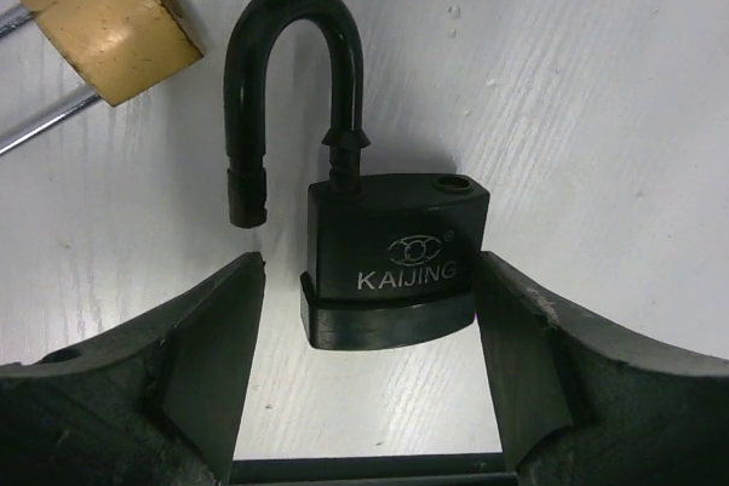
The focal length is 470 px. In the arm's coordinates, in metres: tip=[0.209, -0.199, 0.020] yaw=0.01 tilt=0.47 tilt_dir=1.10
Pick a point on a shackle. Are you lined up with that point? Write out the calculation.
Shackle: pixel (290, 1)
Going straight down, the gripper lands at: (366, 262)
Error right in the image ~ -0.018 m
Error up in the image ~ 0.077 m
Image right, in the arm's axes = (cos(yaw), sin(yaw)) = (cos(0.01), sin(0.01)) = (1.000, 0.010)
Image up, in the arm's axes = (-sin(yaw), cos(yaw)) = (-0.010, 1.000)
Move = error right * image right + error up * image up = -0.018 * (1.000, 0.010) + 0.077 * (-0.010, 1.000) = (-0.019, 0.077) m
Target = tip + move = (0.209, -0.199) + (-0.019, 0.077) = (0.190, -0.122) m
Distance to move = sqrt((-0.019)**2 + 0.077**2) = 0.079 m
Lined up (within 0.02 m)? 0.079 >= 0.02, so no
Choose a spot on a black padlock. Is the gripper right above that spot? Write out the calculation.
Black padlock: pixel (395, 239)
Going straight down, the gripper lands at: (366, 262)
Error right in the image ~ 0.005 m
Error up in the image ~ 0.015 m
Image right, in the arm's axes = (cos(yaw), sin(yaw)) = (cos(0.01), sin(0.01)) = (1.000, 0.010)
Image up, in the arm's axes = (-sin(yaw), cos(yaw)) = (-0.010, 1.000)
Move = error right * image right + error up * image up = 0.005 * (1.000, 0.010) + 0.015 * (-0.010, 1.000) = (0.005, 0.015) m
Target = tip + move = (0.209, -0.199) + (0.005, 0.015) = (0.214, -0.184) m
Distance to move = sqrt(0.005**2 + 0.015**2) = 0.016 m
Lined up (within 0.02 m)? 0.016 < 0.02, so yes
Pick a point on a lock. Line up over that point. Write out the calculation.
Lock: pixel (109, 15)
Going straight down, the gripper lands at: (366, 262)
Error right in the image ~ -0.057 m
Error up in the image ~ 0.076 m
Image right, in the arm's axes = (cos(yaw), sin(yaw)) = (cos(0.01), sin(0.01)) = (1.000, 0.010)
Image up, in the arm's axes = (-sin(yaw), cos(yaw)) = (-0.010, 1.000)
Move = error right * image right + error up * image up = -0.057 * (1.000, 0.010) + 0.076 * (-0.010, 1.000) = (-0.058, 0.075) m
Target = tip + move = (0.209, -0.199) + (-0.058, 0.075) = (0.151, -0.124) m
Distance to move = sqrt((-0.058)**2 + 0.075**2) = 0.095 m
Lined up before moving (within 0.02 m)? 0.095 >= 0.02, so no
